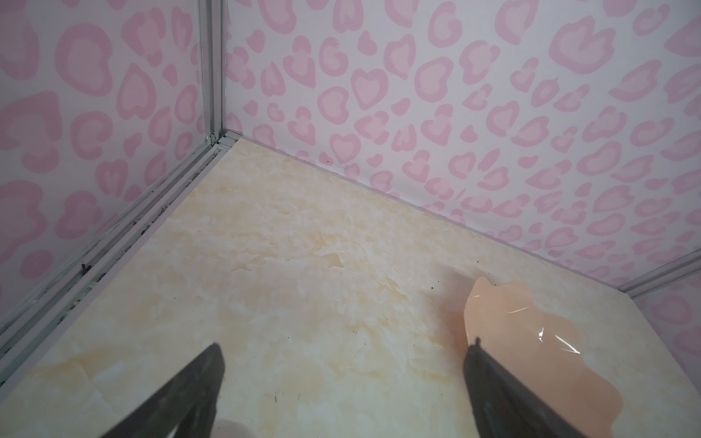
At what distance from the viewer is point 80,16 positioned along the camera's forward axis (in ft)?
0.85

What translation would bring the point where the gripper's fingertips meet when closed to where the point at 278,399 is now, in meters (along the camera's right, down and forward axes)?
(-0.071, 0.140, 0.182)

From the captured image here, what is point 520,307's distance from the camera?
441 millimetres

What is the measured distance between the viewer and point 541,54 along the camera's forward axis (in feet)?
1.36

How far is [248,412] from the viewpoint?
0.26 m

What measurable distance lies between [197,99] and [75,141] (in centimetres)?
24.5

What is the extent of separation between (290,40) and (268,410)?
536 mm

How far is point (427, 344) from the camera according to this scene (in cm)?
38.1

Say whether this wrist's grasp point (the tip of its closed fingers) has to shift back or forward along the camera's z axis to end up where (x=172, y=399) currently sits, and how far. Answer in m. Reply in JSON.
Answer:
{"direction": "back", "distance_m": 0.026}

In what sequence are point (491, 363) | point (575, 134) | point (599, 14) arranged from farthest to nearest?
point (575, 134), point (599, 14), point (491, 363)

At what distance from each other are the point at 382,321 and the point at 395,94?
0.39 meters

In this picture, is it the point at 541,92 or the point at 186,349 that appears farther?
the point at 541,92

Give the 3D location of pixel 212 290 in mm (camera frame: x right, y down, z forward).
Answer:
(-172, 90, 326)

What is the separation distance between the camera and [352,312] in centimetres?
37.3

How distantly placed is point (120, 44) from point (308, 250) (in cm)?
35.6

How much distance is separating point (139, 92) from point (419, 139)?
1.621ft

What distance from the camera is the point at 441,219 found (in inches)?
23.97

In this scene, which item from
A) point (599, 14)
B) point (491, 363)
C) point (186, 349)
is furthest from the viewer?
point (599, 14)

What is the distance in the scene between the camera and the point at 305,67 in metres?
0.48

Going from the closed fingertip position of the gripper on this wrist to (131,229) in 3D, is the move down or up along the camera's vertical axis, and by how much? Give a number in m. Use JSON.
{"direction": "up", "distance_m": 0.035}

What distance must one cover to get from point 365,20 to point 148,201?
474mm

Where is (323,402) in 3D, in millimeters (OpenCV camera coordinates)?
(-22, 203, 289)

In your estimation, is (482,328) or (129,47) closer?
(129,47)

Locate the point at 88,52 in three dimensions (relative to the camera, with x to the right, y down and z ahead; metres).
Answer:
(-0.286, -0.175, 0.276)

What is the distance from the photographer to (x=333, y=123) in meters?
0.54

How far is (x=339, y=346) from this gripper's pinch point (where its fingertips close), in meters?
0.27

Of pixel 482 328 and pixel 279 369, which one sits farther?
pixel 482 328
